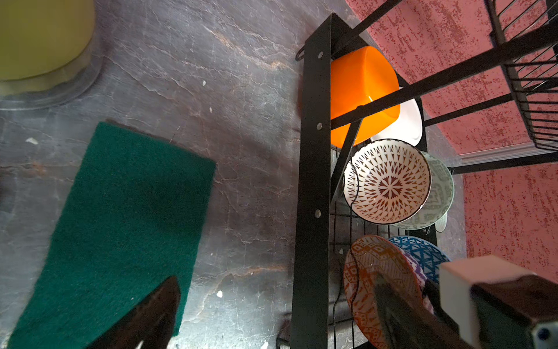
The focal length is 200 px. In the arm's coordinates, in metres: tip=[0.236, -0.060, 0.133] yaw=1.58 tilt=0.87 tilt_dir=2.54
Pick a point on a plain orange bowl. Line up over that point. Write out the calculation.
Plain orange bowl: pixel (363, 73)
Spot straight below the gripper: (204, 251)
Error right in the picture ~ 0.134 m
Error up in the picture ~ 0.178 m
Picture right, in the arm's axes = (cos(yaw), sin(yaw)) = (cos(1.58), sin(1.58)) = (-0.009, 1.000)
Picture up, in the arm's axes = (-sin(yaw), cos(yaw)) = (-1.000, -0.009)
Move = error right * picture right + error up * picture up = 0.134 * (-0.009, 1.000) + 0.178 * (-1.000, -0.009) = (-0.179, 0.132) m
Target = tip + move = (0.236, -0.060) + (-0.179, 0.132) = (0.057, 0.072) m
Distance to move = sqrt((-0.179)**2 + 0.132**2) = 0.222 m
Lined up before the move (within 0.02 m)? 0.222 >= 0.02, so no
